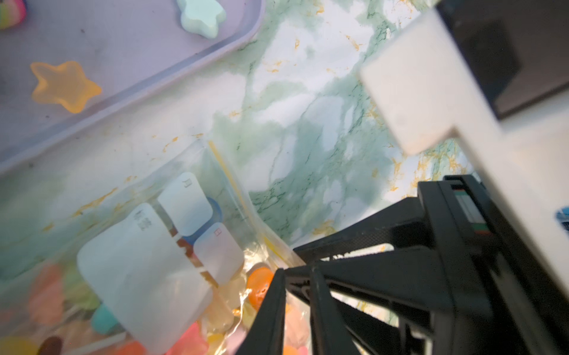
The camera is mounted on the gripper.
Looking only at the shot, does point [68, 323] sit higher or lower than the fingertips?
lower
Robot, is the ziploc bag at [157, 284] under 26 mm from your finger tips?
no
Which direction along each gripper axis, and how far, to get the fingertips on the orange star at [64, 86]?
99 mm to the left, 78 mm up and 29 mm forward
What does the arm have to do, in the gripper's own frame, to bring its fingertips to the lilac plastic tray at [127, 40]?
84 mm to the left, 96 mm up and 54 mm forward
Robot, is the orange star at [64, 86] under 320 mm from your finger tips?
yes
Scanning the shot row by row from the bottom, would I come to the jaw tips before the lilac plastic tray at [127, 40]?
yes
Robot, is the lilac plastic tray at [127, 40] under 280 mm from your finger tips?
yes
